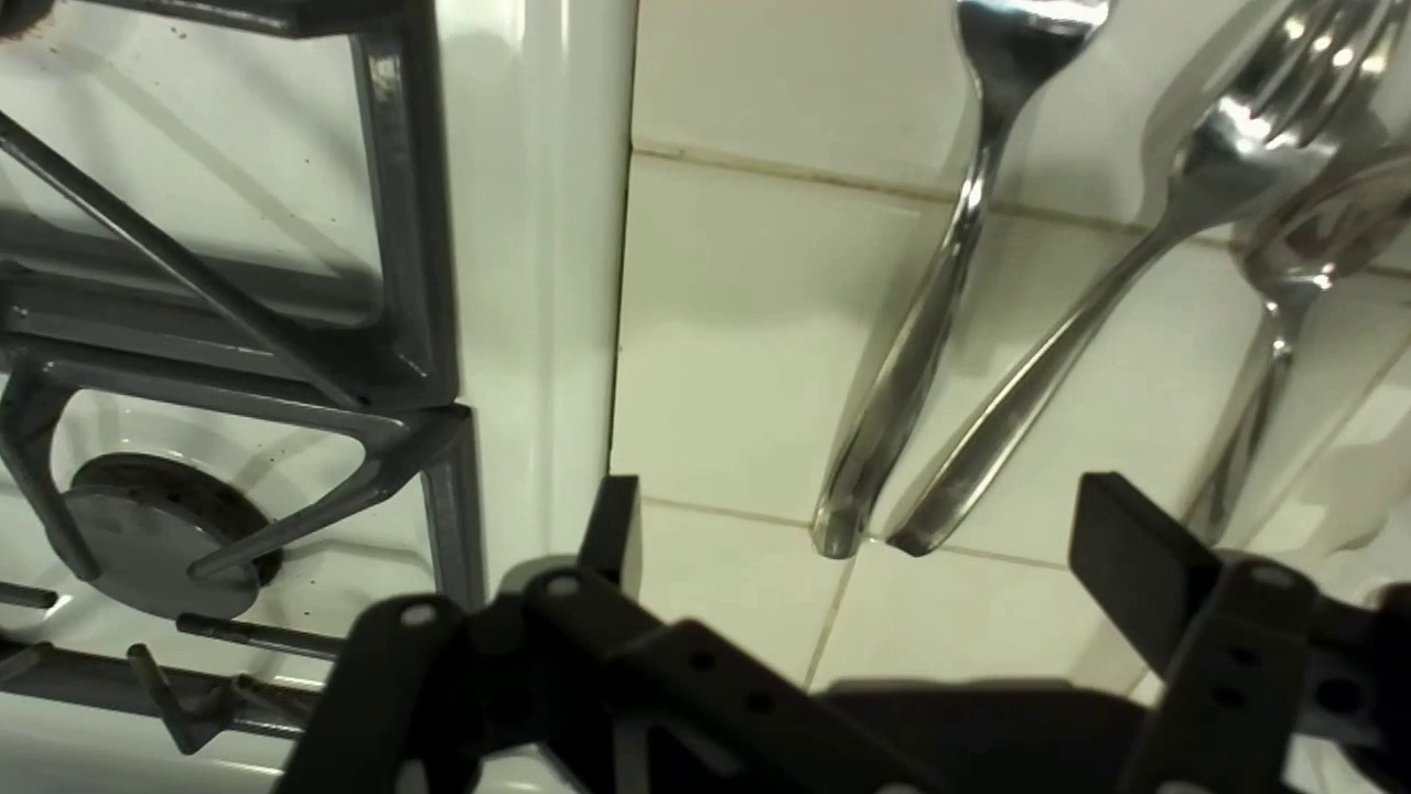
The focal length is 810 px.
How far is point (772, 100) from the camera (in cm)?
17.8
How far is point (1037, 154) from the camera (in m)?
0.179
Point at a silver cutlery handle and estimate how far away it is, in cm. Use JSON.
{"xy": [977, 453], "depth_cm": 23.1}
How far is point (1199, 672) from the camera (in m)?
0.089
